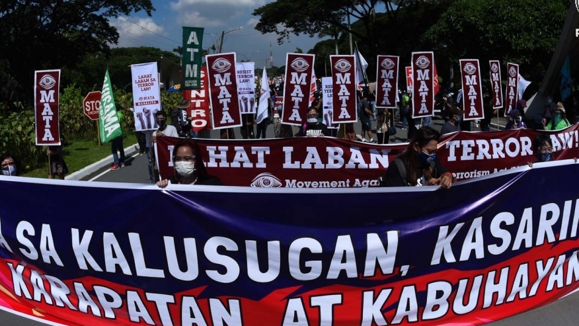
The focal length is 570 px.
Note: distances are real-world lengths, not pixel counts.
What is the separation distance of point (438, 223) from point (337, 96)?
8057 millimetres

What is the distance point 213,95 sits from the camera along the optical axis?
10.8 metres

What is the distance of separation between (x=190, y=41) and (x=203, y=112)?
5.05 ft

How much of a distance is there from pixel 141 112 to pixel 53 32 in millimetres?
30328

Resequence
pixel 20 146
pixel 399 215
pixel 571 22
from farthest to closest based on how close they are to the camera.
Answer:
pixel 571 22, pixel 20 146, pixel 399 215

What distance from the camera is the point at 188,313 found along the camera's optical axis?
4332 mm

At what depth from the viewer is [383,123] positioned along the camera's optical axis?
14.9 metres

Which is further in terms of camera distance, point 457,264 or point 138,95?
point 138,95

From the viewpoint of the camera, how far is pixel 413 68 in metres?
13.5

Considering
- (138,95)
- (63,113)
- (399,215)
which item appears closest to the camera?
(399,215)

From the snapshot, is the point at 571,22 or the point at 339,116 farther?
the point at 571,22

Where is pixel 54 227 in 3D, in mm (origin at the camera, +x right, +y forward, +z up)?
(-1881, 4554, -518)

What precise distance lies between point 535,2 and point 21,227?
991 inches

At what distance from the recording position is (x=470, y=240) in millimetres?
4437

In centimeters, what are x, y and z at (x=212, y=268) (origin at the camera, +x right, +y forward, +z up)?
(-57, 424, -78)

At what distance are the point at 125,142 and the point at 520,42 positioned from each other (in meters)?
16.8

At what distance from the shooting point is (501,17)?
2454cm

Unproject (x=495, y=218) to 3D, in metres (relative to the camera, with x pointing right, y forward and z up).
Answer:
(1.63, 4.49, -0.44)

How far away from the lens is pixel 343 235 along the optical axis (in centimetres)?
421

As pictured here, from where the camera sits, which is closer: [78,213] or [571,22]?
[78,213]

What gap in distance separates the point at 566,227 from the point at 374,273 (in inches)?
71.4

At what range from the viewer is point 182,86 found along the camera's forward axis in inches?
415

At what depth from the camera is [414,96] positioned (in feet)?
44.9
